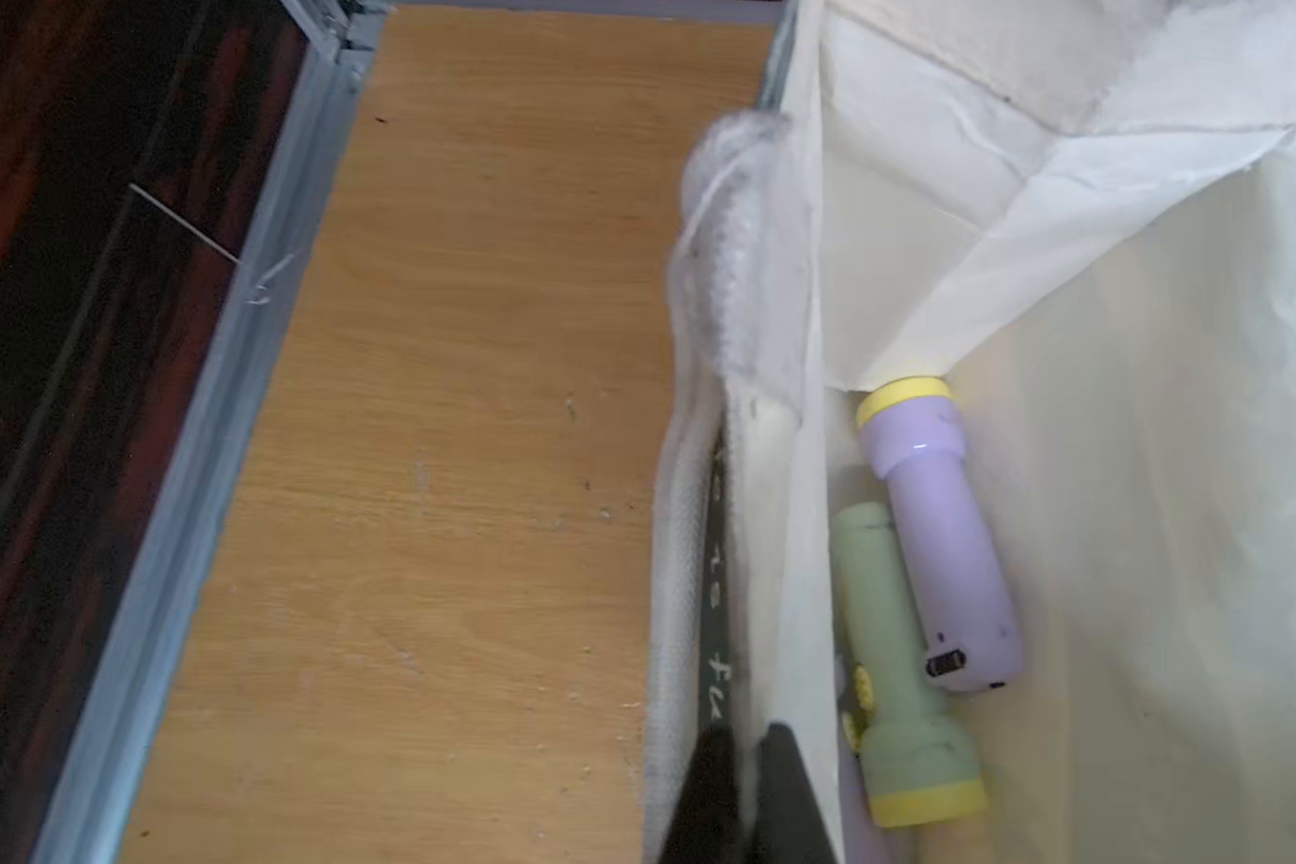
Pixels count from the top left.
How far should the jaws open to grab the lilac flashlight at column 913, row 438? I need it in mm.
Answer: 33 millimetres.
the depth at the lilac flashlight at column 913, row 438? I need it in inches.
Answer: 10.2 inches.
